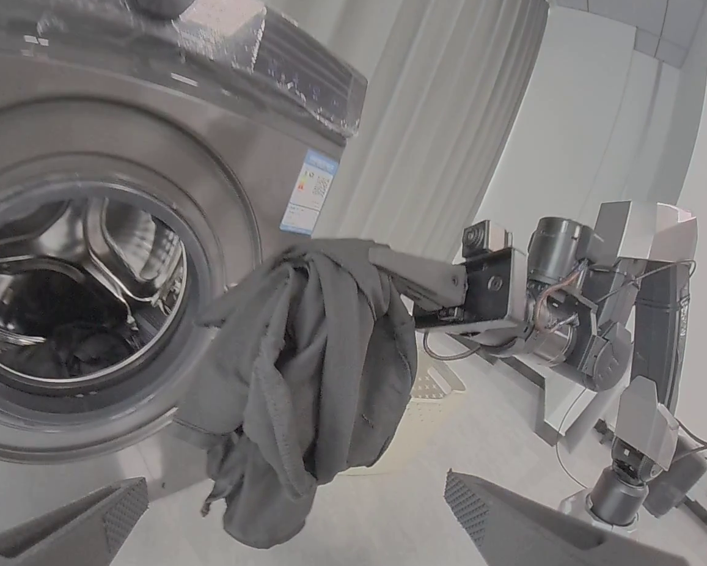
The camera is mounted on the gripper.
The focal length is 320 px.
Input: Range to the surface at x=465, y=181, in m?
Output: about 2.018 meters
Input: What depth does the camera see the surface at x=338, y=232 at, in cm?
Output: about 120.4 centimeters
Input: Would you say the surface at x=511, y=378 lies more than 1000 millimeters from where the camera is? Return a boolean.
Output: true
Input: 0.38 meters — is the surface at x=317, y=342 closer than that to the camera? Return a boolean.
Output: true
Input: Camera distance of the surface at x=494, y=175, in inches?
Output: about 95.0 inches
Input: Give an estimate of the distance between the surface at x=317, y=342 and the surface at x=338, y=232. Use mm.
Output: about 1051 millimeters
